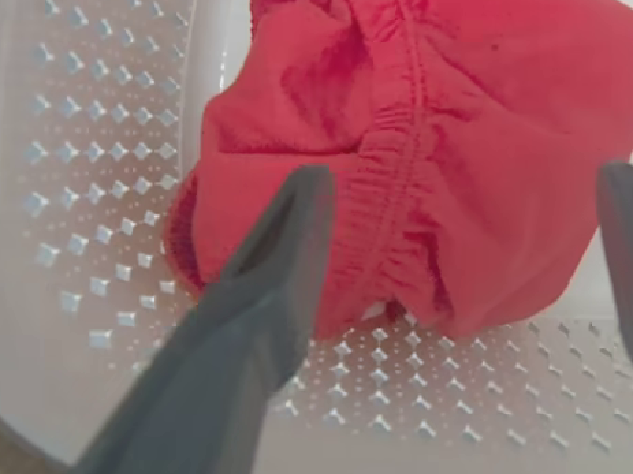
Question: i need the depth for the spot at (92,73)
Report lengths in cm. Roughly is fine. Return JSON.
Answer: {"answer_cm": 20}

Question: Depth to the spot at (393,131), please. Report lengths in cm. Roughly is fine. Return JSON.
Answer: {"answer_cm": 20}

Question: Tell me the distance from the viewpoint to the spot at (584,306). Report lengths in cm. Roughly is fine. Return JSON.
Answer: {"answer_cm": 28}

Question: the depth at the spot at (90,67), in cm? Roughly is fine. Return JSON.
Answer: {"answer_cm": 20}

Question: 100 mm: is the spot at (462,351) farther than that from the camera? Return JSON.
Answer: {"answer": true}

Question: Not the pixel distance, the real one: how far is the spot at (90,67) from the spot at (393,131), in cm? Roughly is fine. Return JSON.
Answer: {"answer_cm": 9}

